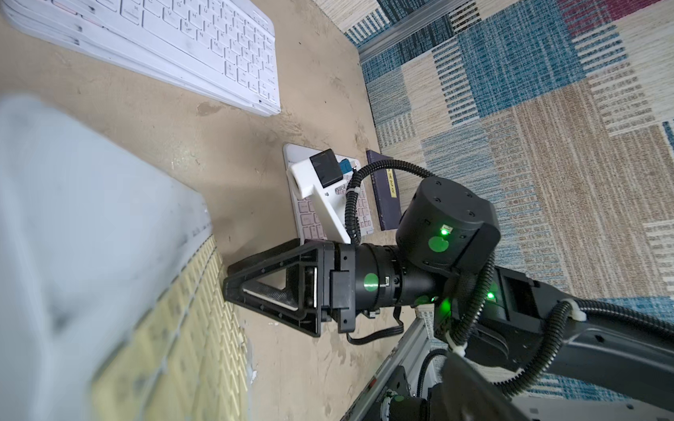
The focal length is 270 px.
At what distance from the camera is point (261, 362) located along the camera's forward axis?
10.69 inches

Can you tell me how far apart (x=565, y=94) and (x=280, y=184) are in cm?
59.9

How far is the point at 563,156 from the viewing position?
0.553 metres

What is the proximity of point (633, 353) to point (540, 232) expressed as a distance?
15.23 inches

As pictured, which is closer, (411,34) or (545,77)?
(545,77)

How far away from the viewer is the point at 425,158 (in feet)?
2.261

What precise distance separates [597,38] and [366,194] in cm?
52.2

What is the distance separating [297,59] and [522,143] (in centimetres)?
49.9

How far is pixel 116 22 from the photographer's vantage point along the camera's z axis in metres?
0.191

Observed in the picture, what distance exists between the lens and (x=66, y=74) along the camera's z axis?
0.554 ft

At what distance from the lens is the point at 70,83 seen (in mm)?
170

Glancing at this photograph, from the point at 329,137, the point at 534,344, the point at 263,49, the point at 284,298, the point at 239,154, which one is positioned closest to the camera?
the point at 284,298

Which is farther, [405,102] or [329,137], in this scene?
[405,102]

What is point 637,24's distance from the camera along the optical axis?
493mm

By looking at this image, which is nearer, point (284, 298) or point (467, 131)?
point (284, 298)

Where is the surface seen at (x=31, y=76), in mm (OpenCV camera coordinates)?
(-197, -81, 154)

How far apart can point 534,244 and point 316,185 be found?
553mm

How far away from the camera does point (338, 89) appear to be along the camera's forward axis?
55.1 centimetres

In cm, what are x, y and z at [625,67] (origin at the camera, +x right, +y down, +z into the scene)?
(52.3, -24.5, 50.3)

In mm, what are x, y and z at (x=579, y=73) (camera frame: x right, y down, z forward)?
(475, -254, 537)

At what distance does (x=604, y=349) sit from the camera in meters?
0.239

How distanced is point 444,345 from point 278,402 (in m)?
0.539

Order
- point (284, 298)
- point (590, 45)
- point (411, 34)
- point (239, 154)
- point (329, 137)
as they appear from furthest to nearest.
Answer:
point (411, 34), point (590, 45), point (329, 137), point (239, 154), point (284, 298)
